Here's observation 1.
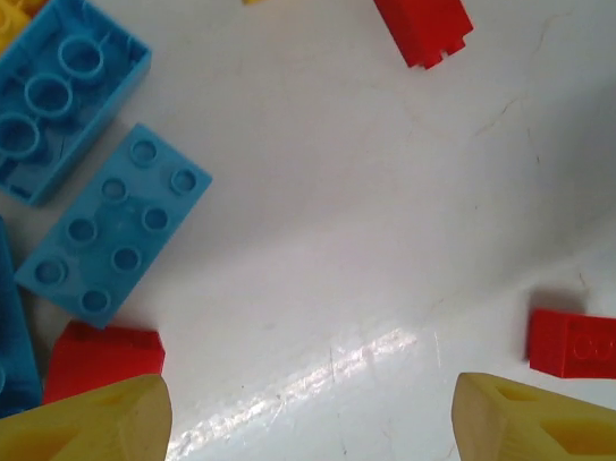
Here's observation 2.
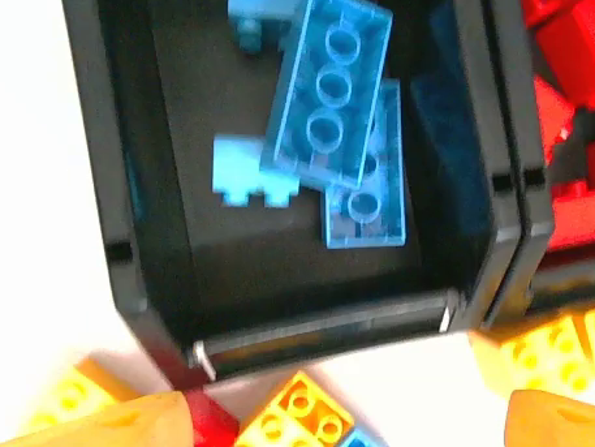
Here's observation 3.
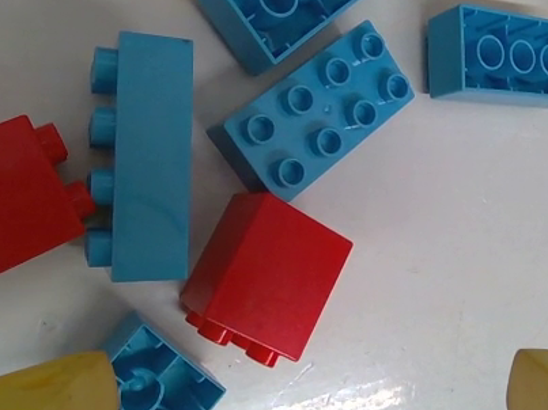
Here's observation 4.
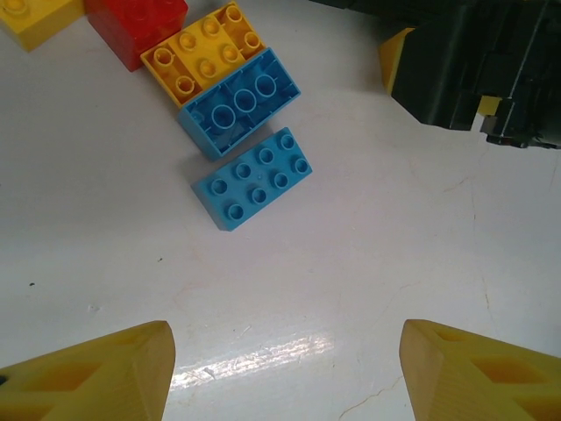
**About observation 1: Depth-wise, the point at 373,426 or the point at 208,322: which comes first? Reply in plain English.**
Closer: the point at 208,322

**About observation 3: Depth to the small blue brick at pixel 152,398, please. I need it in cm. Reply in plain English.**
Its depth is about 15.3 centimetres.

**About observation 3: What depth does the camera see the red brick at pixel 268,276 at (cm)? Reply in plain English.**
Somewhere near 15.0 centimetres.

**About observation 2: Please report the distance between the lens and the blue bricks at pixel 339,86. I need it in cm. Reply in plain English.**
The depth is 17.8 centimetres.

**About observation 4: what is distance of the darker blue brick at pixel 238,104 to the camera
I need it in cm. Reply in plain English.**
It's about 19.1 centimetres away.

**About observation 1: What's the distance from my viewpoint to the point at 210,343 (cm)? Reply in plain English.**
Close to 17.5 centimetres.

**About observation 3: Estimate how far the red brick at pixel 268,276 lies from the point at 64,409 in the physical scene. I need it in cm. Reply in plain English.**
7.6 centimetres or so.

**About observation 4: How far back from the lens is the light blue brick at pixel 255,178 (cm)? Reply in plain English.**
Approximately 19.2 centimetres.

